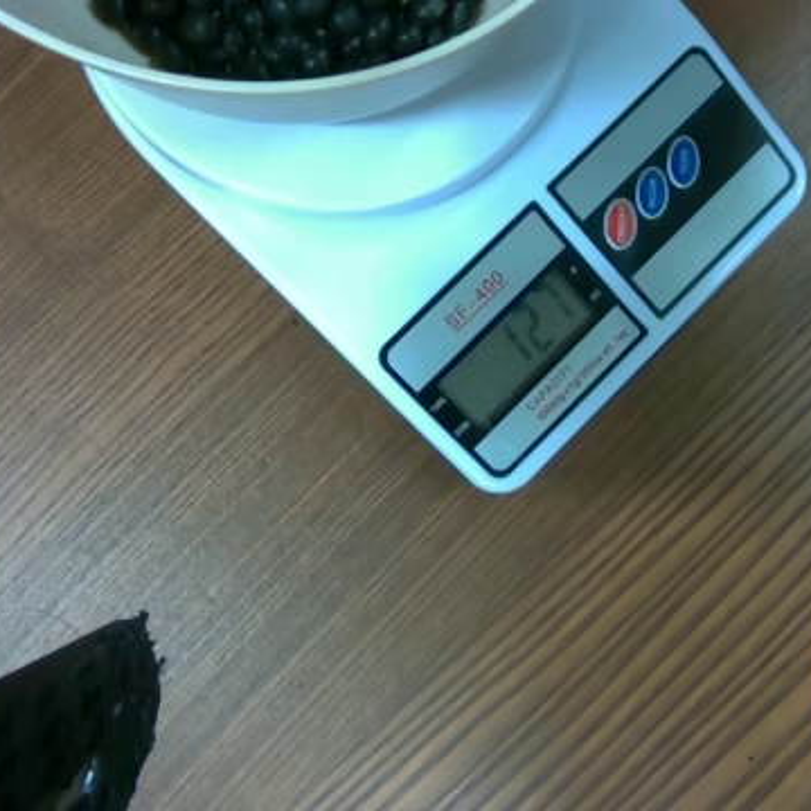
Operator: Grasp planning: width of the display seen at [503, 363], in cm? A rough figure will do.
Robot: 2
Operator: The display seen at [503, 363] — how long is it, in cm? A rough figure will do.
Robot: 5
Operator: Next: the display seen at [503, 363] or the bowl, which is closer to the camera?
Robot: bowl
